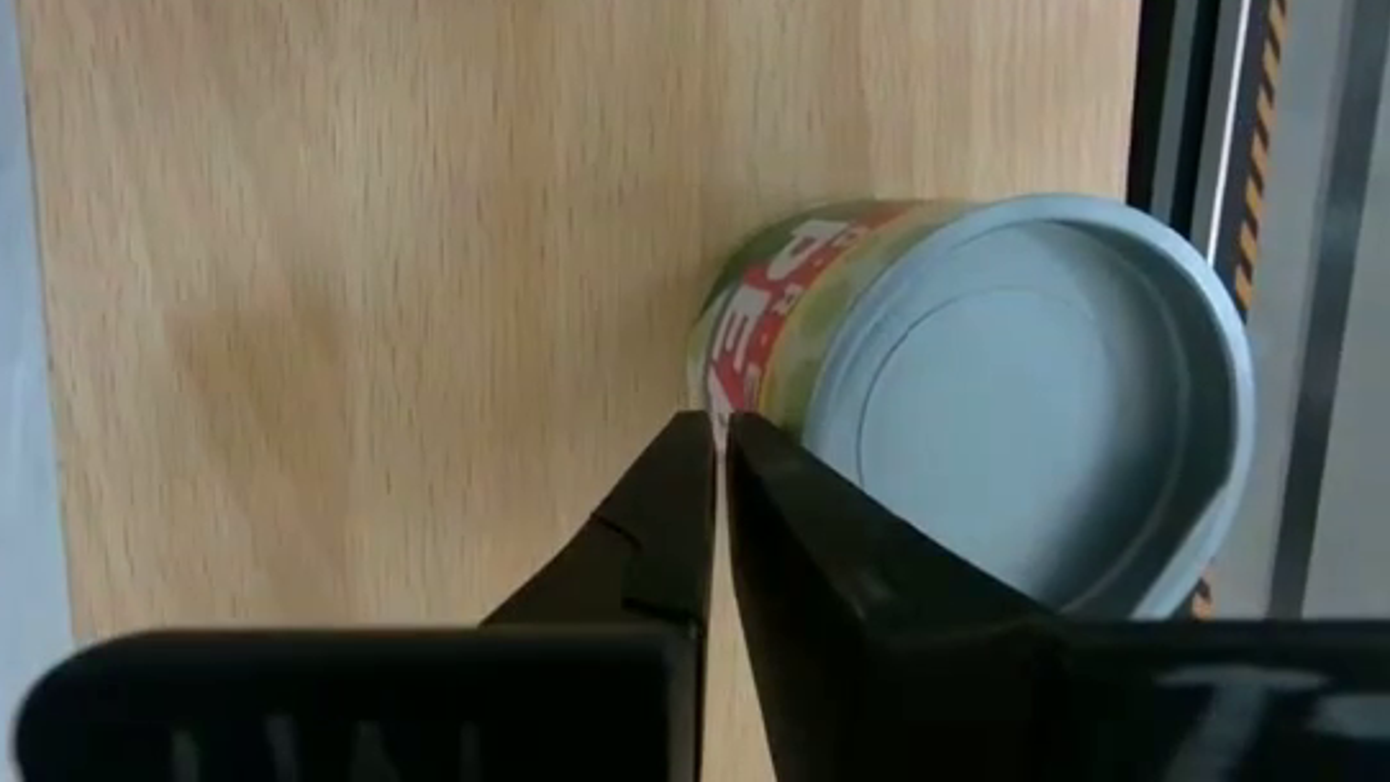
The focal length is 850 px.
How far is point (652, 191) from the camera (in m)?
0.150
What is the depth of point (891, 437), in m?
0.110
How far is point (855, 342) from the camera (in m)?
0.105
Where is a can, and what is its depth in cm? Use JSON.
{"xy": [988, 349], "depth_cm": 11.2}
